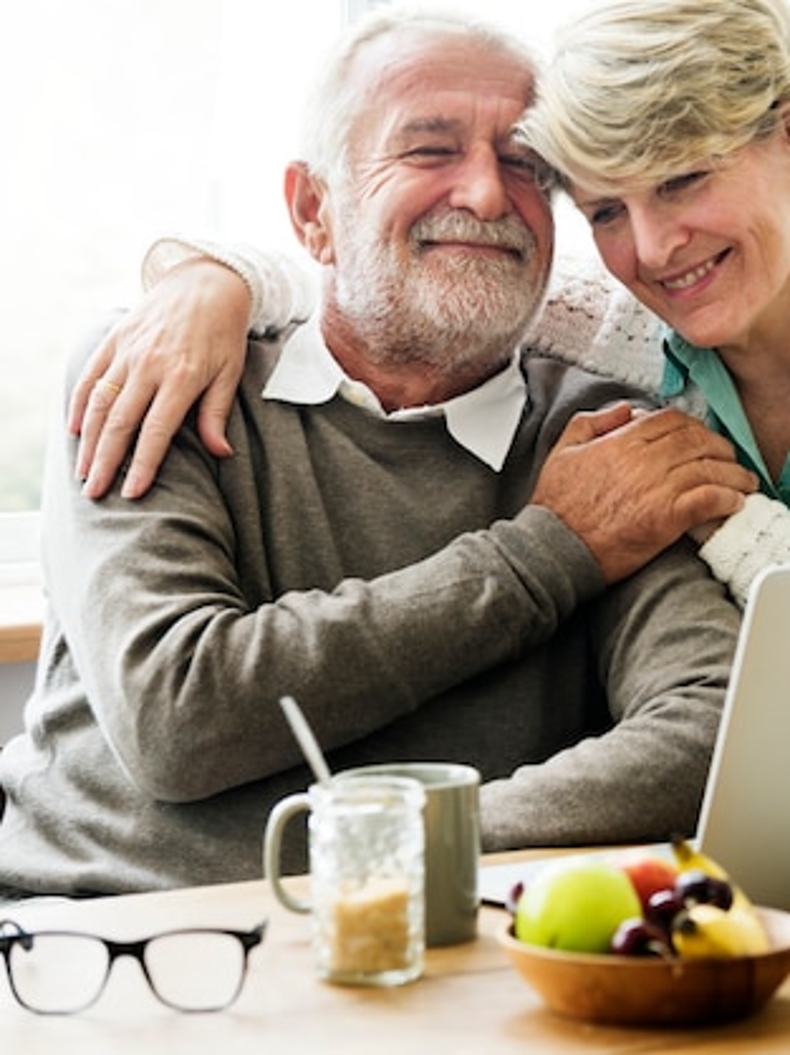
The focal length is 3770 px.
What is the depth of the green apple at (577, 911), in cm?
202.3
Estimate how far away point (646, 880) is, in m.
2.051
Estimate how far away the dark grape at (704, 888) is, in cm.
200.6
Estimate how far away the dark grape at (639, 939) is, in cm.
199.8
